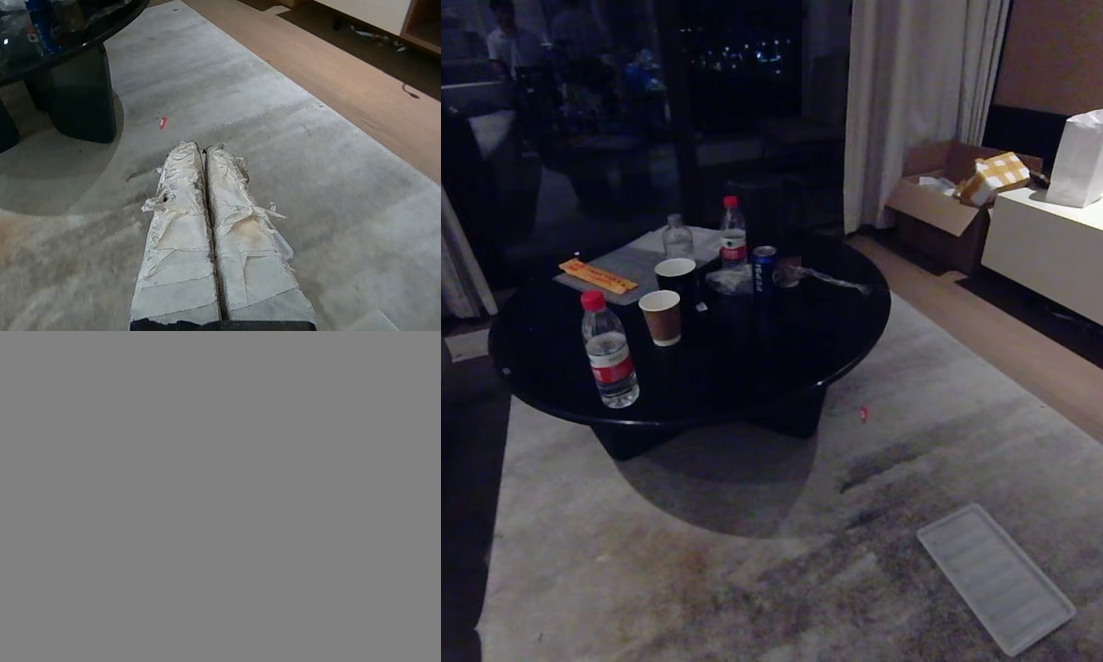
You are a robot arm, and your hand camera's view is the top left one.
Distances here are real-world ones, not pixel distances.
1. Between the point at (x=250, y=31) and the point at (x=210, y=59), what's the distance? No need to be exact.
0.32 m.
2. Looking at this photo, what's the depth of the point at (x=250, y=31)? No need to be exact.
1.71 m.
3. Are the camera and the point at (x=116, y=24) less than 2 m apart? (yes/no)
Yes.
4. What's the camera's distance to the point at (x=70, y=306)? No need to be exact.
0.73 m.
